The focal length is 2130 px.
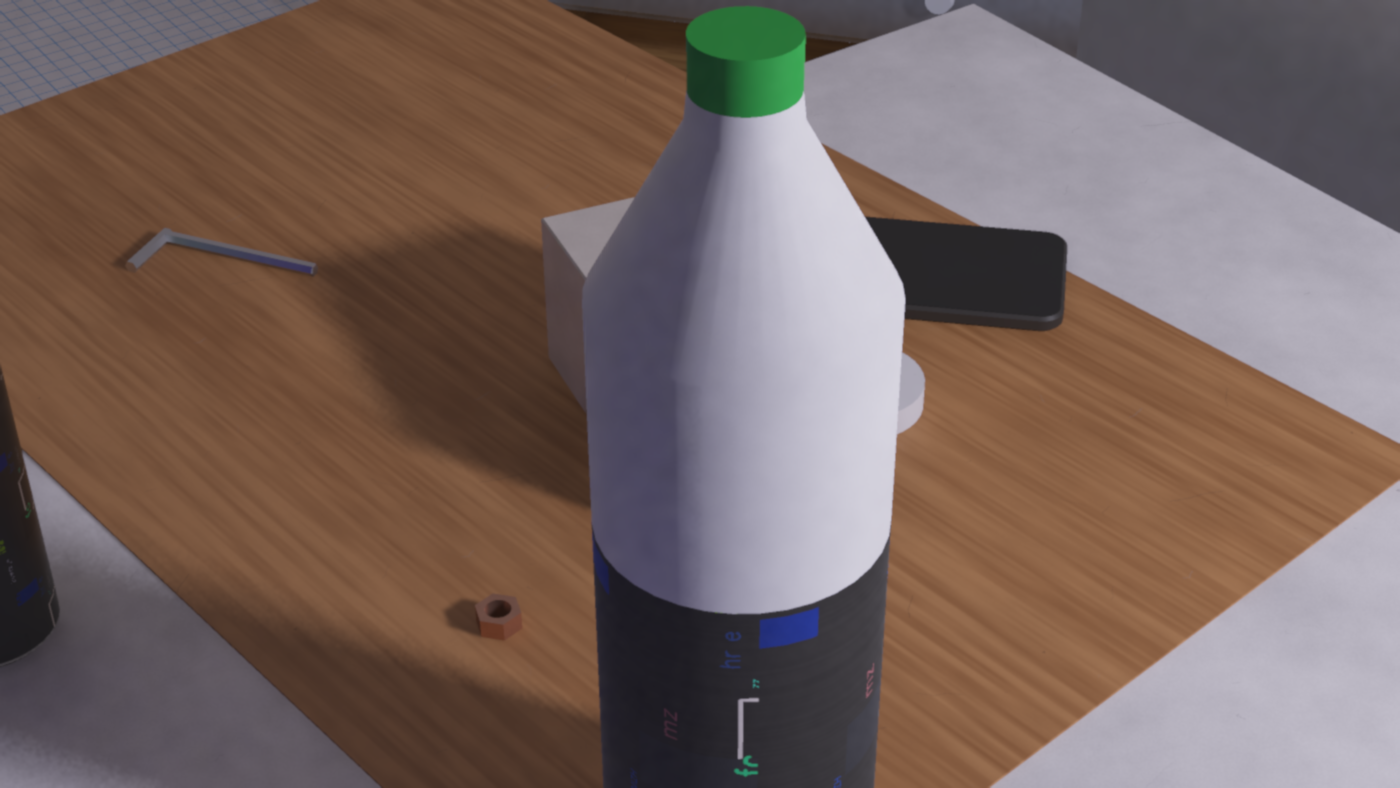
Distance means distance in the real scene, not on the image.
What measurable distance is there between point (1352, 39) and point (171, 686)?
0.727m

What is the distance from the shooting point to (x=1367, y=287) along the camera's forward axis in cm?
100.4

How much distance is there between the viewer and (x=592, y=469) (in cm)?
60.2

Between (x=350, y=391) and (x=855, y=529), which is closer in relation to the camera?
(x=855, y=529)

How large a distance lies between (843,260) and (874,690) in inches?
6.18

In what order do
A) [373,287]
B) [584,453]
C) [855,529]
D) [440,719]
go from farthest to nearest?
[373,287], [584,453], [440,719], [855,529]

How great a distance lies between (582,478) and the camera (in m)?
0.888

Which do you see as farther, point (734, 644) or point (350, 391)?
point (350, 391)

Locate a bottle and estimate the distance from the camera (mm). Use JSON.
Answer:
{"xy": [741, 440], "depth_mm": 555}

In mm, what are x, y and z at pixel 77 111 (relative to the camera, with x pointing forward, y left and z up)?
(1144, 335, 152)

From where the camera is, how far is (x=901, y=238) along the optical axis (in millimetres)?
1022

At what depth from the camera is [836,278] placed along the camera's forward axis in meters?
0.550

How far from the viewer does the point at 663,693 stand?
0.618 metres

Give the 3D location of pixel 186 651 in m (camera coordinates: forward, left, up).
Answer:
(0.806, 0.195, -0.098)

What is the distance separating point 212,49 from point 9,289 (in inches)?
9.83

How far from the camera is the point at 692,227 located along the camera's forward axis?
21.36 inches

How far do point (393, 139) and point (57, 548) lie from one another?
342 millimetres

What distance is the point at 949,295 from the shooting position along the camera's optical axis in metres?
0.982
